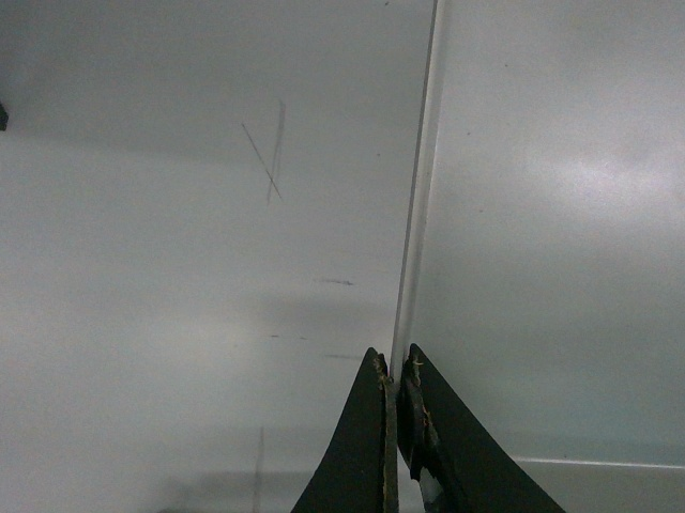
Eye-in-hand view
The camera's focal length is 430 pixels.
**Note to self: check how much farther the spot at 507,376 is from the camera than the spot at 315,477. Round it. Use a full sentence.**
The depth offset of the spot at 507,376 relative to the spot at 315,477 is 5 cm.

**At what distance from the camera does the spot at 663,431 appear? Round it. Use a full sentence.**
The estimated depth of the spot at 663,431 from the camera is 12 cm.

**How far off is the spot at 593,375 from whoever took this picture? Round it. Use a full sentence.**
In camera coordinates, the spot at 593,375 has a depth of 11 cm.

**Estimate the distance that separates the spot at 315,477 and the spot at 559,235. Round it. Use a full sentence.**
The real-world distance between the spot at 315,477 and the spot at 559,235 is approximately 9 cm.

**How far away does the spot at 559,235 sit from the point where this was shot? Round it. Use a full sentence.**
As far as I can tell, the spot at 559,235 is 11 cm from the camera.

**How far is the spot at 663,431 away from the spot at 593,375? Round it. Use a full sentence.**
From the spot at 663,431 to the spot at 593,375 it is 3 cm.

